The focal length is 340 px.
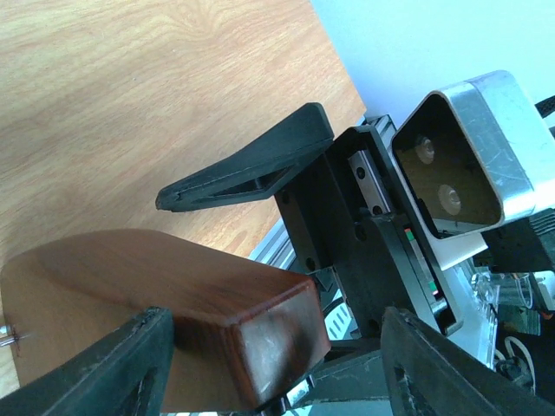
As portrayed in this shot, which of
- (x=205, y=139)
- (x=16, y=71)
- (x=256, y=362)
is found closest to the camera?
(x=256, y=362)

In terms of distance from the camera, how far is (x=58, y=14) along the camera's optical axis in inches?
10.26

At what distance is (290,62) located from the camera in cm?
45.5

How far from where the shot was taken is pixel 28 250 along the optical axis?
21.9cm

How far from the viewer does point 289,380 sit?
0.302 feet

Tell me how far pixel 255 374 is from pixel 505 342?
1434mm

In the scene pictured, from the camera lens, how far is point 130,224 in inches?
10.57

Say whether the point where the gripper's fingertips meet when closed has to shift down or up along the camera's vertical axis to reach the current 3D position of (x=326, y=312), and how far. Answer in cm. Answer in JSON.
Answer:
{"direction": "down", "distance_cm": 9.2}

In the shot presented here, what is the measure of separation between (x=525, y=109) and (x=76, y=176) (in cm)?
26.5

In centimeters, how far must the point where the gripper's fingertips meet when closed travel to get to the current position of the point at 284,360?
0.9

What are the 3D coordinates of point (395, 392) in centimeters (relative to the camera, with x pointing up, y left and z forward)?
(-4.6, -3.0, 8.3)

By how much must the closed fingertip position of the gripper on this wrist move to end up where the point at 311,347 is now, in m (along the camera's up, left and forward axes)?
(-0.009, -0.010, 0.006)

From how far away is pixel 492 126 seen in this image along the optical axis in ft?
0.301

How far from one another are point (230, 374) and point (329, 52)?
1.755ft

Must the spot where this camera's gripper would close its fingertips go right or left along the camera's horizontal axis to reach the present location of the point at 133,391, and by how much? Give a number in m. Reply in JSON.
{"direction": "left", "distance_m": 0.035}

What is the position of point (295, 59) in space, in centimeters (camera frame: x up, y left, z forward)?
(20.1, -2.8, 46.4)

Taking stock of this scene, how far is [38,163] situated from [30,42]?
0.091 metres

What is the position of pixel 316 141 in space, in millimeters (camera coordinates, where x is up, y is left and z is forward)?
(27, -18, 142)

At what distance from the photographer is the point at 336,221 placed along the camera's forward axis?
16.4cm

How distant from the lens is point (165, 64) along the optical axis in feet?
1.044

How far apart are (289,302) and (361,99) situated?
53.5cm

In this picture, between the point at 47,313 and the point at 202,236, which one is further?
the point at 202,236

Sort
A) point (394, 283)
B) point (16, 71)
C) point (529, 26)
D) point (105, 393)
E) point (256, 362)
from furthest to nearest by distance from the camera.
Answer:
point (529, 26) > point (16, 71) > point (394, 283) > point (256, 362) > point (105, 393)

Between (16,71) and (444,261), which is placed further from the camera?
(16,71)

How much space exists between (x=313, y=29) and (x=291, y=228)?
0.429m

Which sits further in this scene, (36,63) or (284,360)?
(36,63)

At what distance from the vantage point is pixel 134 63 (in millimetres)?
297
